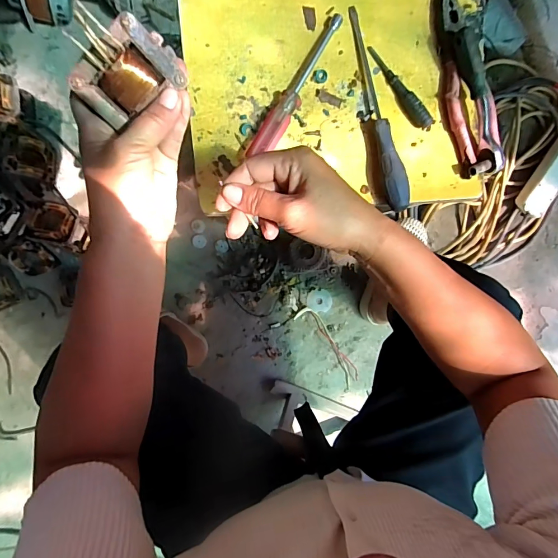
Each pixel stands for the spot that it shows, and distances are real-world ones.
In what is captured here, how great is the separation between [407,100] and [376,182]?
0.306 ft

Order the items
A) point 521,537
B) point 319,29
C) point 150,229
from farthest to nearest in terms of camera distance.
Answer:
point 319,29, point 150,229, point 521,537

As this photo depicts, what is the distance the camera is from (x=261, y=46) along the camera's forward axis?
410 mm

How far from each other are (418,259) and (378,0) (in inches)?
12.08

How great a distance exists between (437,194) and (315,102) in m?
0.174

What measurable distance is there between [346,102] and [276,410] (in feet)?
2.184

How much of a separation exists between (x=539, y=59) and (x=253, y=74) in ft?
2.900

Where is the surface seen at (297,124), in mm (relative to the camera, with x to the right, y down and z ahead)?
(22, -168, 419)

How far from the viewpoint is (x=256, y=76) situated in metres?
0.413

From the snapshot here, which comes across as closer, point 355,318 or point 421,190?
point 421,190

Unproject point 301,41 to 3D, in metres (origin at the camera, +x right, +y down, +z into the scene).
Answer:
(0.025, -0.253, 0.413)

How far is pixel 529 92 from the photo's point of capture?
2.823ft

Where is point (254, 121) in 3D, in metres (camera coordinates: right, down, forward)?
(-0.025, -0.169, 0.416)

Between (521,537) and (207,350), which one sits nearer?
(521,537)

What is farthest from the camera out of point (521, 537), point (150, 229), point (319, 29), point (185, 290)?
point (185, 290)

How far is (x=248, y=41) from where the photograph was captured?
0.409m

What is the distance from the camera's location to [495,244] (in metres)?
0.868

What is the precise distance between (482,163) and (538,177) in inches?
22.42

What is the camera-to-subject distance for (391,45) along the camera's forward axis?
0.419 metres

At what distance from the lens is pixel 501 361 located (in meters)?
0.313

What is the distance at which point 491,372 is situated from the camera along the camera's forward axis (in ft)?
1.041

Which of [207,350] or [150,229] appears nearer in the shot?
[150,229]

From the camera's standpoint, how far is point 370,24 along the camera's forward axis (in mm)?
417
